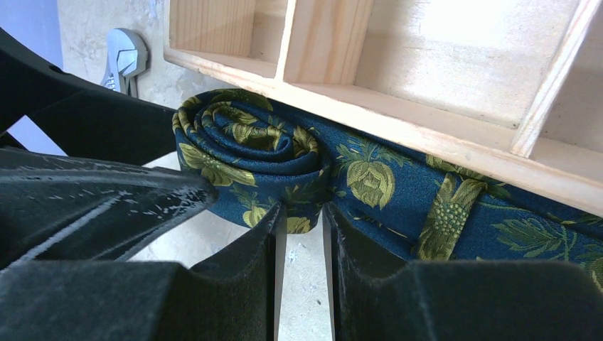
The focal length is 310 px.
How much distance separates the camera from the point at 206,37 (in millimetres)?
158

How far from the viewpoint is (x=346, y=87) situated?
0.132m

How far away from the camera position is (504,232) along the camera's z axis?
10.9 cm

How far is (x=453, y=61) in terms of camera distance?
121 mm

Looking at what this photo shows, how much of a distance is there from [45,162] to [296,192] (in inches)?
3.65

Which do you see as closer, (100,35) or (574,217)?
(574,217)

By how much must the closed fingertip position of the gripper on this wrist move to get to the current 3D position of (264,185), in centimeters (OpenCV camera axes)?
(-1.7, -1.1, -1.5)

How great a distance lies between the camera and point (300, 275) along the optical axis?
19.9 cm

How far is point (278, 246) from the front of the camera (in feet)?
0.377

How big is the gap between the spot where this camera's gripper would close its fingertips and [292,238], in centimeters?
5.4

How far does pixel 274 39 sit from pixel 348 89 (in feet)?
0.224

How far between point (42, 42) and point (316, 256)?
0.497 meters

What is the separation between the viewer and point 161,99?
26.0 cm

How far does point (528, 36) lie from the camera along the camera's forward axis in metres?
0.105

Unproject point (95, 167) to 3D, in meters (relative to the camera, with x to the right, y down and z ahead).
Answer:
(-0.077, -0.003, 0.112)

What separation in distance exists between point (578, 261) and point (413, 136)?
0.240 feet

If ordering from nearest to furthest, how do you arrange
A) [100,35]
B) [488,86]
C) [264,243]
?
[264,243], [488,86], [100,35]

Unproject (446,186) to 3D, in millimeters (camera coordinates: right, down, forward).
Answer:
(53, 4, 118)

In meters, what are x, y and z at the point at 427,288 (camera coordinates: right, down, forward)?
(0.013, 0.012, 0.034)

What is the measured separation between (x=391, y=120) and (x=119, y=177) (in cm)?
9.7

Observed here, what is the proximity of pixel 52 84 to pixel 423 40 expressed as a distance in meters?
0.177

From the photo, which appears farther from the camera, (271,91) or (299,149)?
(299,149)

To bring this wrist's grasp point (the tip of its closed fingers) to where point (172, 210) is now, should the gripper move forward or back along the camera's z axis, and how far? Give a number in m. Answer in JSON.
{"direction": "back", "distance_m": 0.025}

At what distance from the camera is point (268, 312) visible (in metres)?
0.091

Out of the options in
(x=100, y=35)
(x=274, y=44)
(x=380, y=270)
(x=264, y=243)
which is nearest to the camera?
(x=380, y=270)

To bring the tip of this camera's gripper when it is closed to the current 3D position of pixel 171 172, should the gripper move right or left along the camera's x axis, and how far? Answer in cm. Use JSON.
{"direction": "left", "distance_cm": 5.4}
